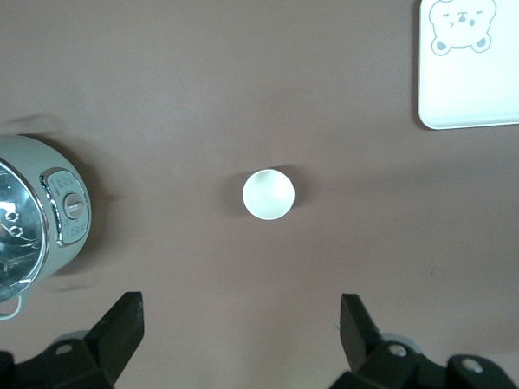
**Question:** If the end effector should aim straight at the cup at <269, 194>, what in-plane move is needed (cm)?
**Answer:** 2.0 right, then 1.2 up

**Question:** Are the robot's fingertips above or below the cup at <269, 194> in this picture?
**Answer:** below

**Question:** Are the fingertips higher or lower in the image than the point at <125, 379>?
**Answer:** higher

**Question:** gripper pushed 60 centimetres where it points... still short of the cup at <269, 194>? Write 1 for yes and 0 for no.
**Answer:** 0

